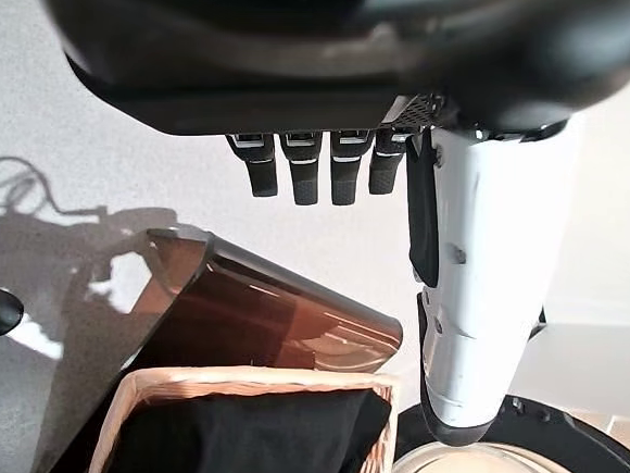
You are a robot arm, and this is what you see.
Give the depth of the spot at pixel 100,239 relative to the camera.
Roughly 52.7 cm from the viewpoint.
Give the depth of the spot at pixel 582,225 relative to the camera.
Roughly 112.1 cm from the viewpoint.
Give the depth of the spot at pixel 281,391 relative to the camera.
Roughly 27.2 cm from the viewpoint.
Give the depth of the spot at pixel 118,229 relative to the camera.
Roughly 54.4 cm from the viewpoint.
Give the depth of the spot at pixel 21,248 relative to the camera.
Roughly 47.1 cm from the viewpoint.
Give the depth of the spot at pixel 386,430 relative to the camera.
Roughly 32.0 cm from the viewpoint.
